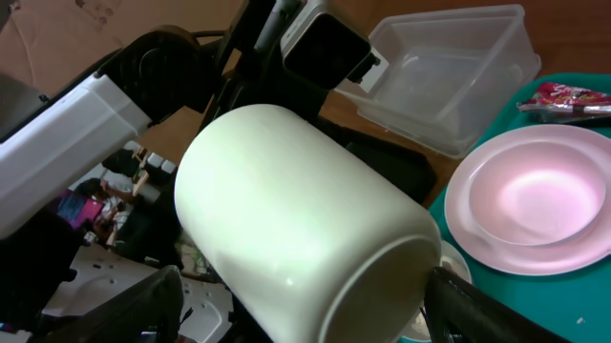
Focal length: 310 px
<question>gripper to the white-pink plate seen at (x=530, y=204): go left or go right?</question>
<answer>Right.</answer>
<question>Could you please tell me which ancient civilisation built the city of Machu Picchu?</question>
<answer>Machu Picchu was built by the Inca civilisation.</answer>
<question>How far forward until the jaws are level with the white-pink plate seen at (x=530, y=204)? Measure in centimeters.</question>
<answer>Around 23.1 centimetres.</answer>
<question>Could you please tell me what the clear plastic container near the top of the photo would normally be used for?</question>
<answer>It would normally be used for storing or holding things, such as food or small items.</answer>
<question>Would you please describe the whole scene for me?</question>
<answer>The view looks past black and white robot or gripper parts, with a large, smooth, pale cup-like object held up close to the camera. On the right, a pink plate rests on a teal surface, with a small shiny red wrapper behind it and a clear plastic container nearby on a brown wooden surface. The lower left background is cluttered with assorted items that are hard to make out.</answer>
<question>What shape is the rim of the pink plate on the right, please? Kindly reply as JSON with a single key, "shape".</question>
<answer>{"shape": "round"}</answer>
